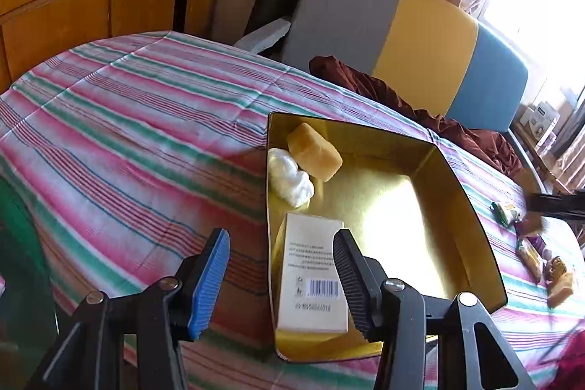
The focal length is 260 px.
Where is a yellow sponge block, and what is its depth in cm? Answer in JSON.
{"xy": [315, 150], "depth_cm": 28.7}
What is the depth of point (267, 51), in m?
0.989
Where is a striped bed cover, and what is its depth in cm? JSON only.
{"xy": [121, 124], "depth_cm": 31.5}
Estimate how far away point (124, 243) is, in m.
0.206
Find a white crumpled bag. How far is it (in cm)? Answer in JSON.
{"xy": [291, 176], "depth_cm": 28.1}
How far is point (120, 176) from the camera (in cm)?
25.7
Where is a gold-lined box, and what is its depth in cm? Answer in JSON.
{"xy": [441, 174], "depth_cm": 34.1}
